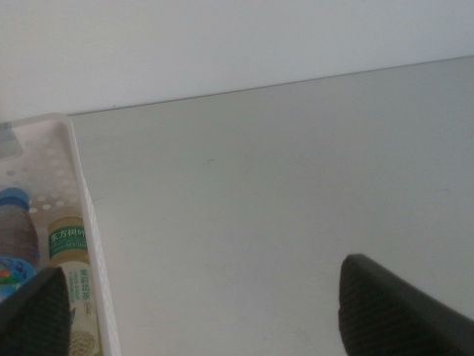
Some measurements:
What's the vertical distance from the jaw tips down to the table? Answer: Approx. 0.315 m.
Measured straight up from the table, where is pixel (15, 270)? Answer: Approx. 0.098 m.
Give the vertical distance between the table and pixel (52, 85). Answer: Approx. 0.061 m.
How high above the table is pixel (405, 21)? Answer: Approx. 0.081 m.
